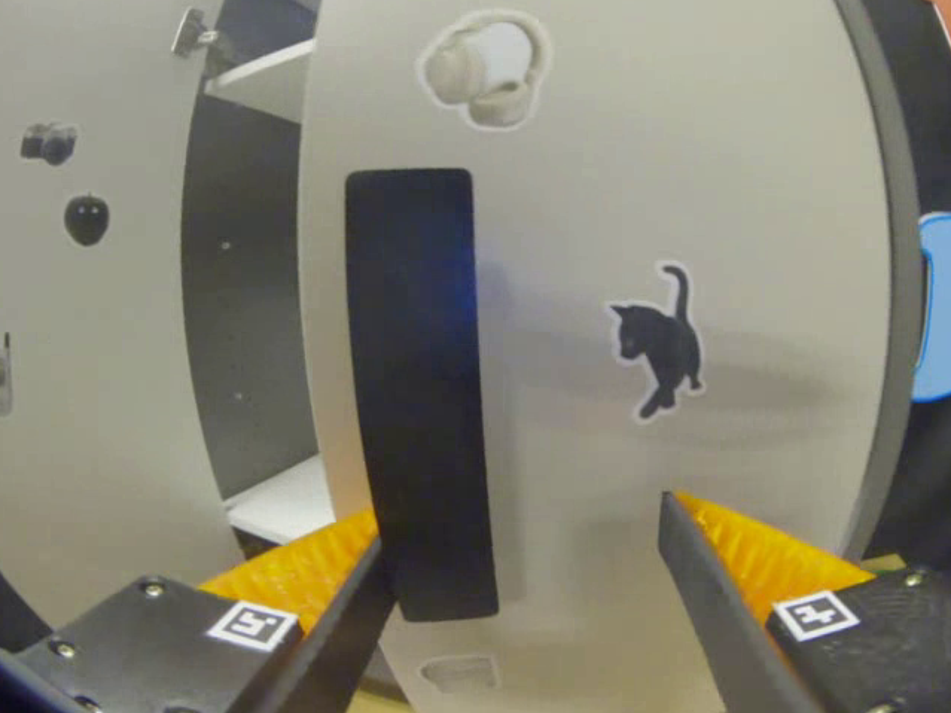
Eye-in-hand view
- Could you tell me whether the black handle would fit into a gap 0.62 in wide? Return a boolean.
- False
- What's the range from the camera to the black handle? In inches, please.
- Along the camera's viewing axis, the black handle is 4 in out.
